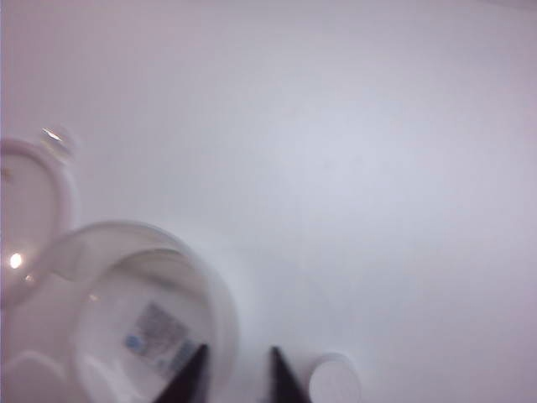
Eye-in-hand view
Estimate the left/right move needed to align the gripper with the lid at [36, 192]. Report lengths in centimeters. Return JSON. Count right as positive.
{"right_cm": -22}

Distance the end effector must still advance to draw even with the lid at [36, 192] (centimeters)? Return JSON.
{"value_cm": 25}

